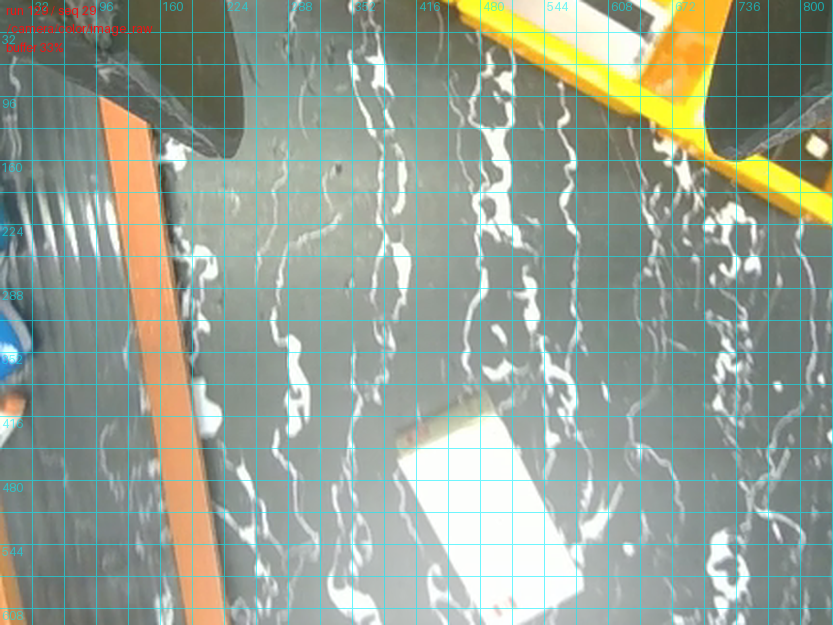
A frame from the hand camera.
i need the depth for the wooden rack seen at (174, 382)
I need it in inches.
16.0 inches
